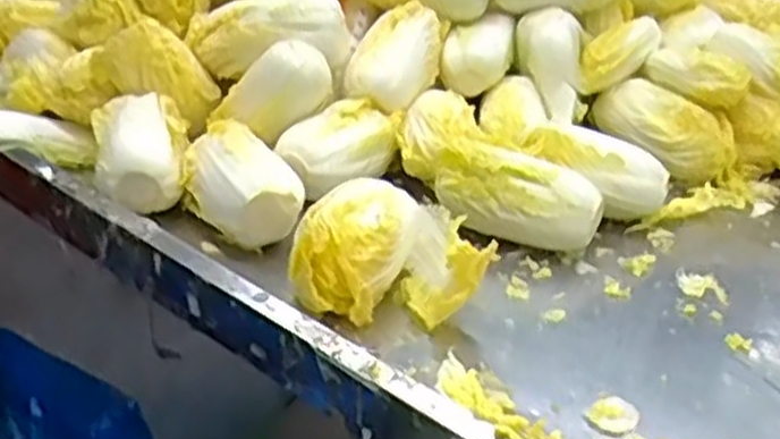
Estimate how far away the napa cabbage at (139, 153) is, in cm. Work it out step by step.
Endpoints: (145, 93), (145, 214)
True size ≈ 10.1 cm
Apparent size = 214 - 93 = 121 px
Focal length ≈ 910 px
Depth = focal length × true size / apparent size = 910 × 10.1 / 121 = 76.0 cm
